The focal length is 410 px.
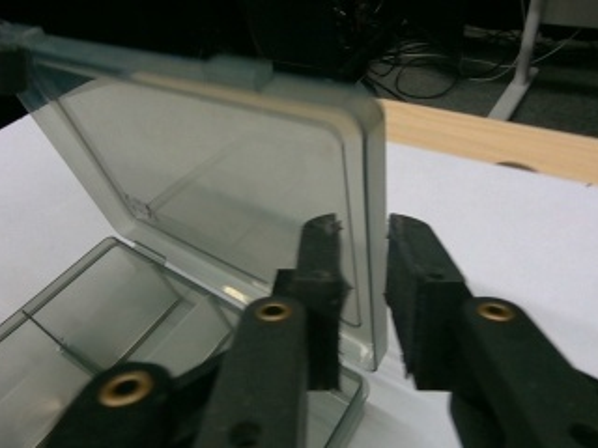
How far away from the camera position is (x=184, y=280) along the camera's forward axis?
0.784 feet

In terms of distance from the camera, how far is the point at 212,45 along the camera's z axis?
161.8 cm

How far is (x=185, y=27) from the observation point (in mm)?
1503

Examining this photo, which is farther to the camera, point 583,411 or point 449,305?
point 449,305

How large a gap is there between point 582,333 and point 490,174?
0.137 m

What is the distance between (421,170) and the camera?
32.6 cm

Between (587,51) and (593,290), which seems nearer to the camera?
(593,290)

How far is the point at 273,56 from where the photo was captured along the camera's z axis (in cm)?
165.2

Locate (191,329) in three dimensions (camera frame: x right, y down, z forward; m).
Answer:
(-0.058, 0.058, 0.226)

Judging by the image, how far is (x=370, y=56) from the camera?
184.5 cm

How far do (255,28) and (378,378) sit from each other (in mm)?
1600

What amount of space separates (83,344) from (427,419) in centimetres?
18.6

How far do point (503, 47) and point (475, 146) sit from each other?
69.34 inches

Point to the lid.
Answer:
(213, 176)

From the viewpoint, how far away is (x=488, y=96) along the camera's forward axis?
5.058 feet

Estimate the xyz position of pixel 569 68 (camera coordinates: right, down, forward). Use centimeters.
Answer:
(110.6, -64.0, 157.6)

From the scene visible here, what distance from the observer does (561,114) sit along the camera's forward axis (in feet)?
4.546
